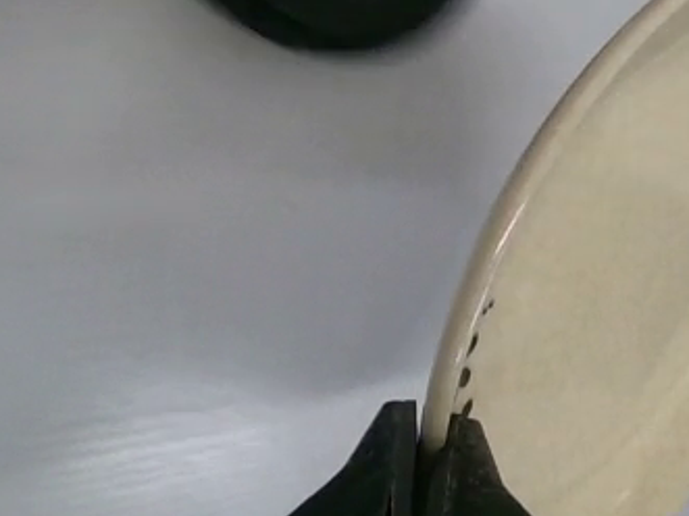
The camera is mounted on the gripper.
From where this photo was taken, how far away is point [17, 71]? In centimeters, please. 24.5 centimeters
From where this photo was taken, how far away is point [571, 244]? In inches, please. 6.3 inches
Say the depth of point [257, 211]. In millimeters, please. 295 millimeters
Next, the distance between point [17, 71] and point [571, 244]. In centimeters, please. 16.5 centimeters
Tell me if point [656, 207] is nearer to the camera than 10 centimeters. no
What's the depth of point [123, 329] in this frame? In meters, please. 0.276 meters
